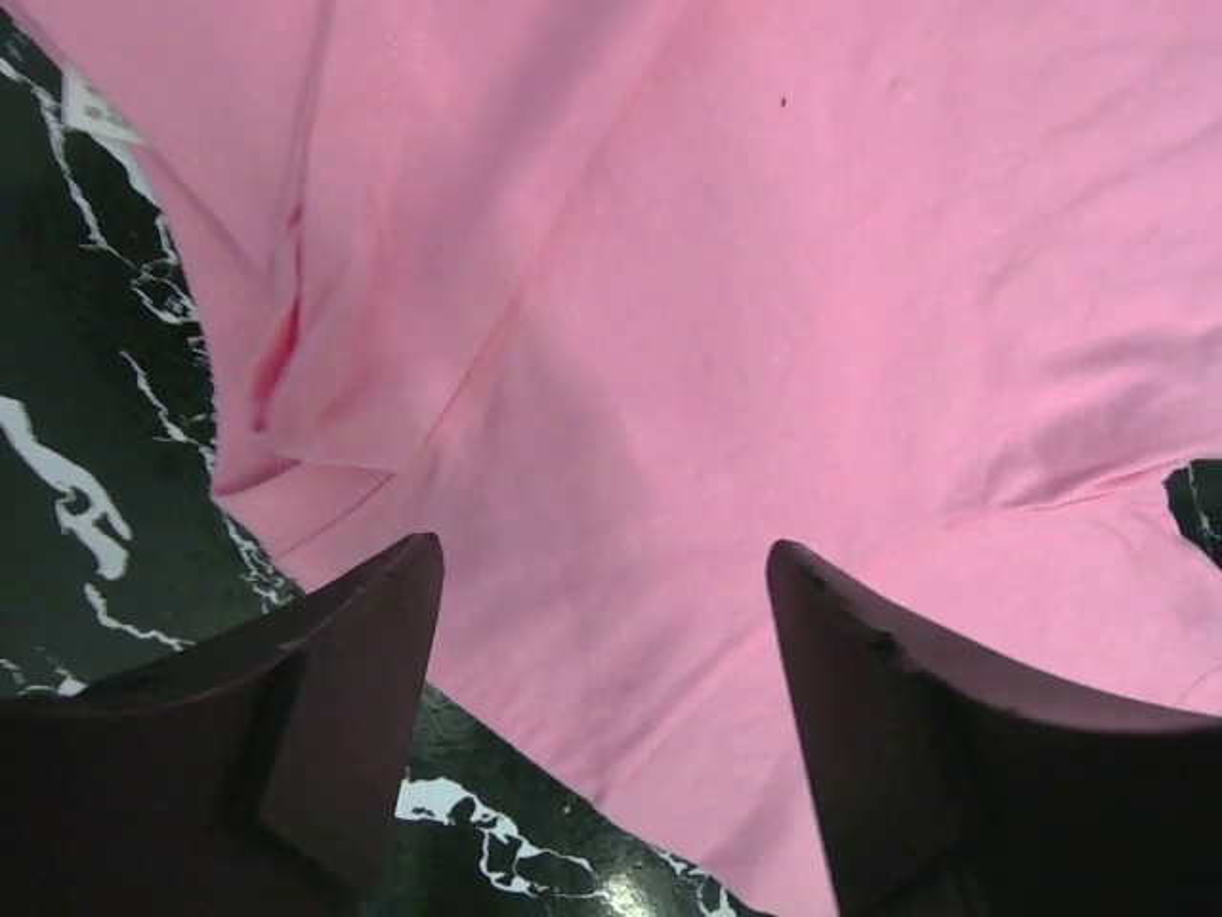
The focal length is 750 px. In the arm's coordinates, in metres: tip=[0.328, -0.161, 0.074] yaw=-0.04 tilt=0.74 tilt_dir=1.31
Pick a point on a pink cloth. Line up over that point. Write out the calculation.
Pink cloth: pixel (621, 295)
Going straight down, the gripper lands at: (564, 504)
Gap right in the image ≈ 0.015 m
Gap up in the image ≈ 0.057 m
Image right, in the arm's axes = (cos(yaw), sin(yaw)) = (cos(-0.04), sin(-0.04)) = (0.999, -0.040)
Image up, in the arm's axes = (-sin(yaw), cos(yaw)) = (0.040, 0.999)
Move = gap right * image right + gap up * image up = 0.015 * (0.999, -0.040) + 0.057 * (0.040, 0.999) = (0.017, 0.056) m
Target = tip + move = (0.328, -0.161) + (0.017, 0.056) = (0.345, -0.105) m
Distance to move = sqrt(0.017^2 + 0.056^2) = 0.059 m
Already lined up (within 0.02 m)? 0.059 >= 0.02, so no
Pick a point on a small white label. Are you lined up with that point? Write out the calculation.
Small white label: pixel (86, 109)
Going straight down, the gripper lands at: (564, 504)
Gap right in the image ≈ -0.111 m
Gap up in the image ≈ 0.095 m
Image right, in the arm's axes = (cos(yaw), sin(yaw)) = (cos(-0.04), sin(-0.04)) = (0.999, -0.040)
Image up, in the arm's axes = (-sin(yaw), cos(yaw)) = (0.040, 0.999)
Move = gap right * image right + gap up * image up = -0.111 * (0.999, -0.040) + 0.095 * (0.040, 0.999) = (-0.107, 0.099) m
Target = tip + move = (0.328, -0.161) + (-0.107, 0.099) = (0.221, -0.062) m
Distance to move = sqrt((-0.107)^2 + 0.099^2) = 0.146 m
Lined up (within 0.02 m)? 0.146 >= 0.02, so no
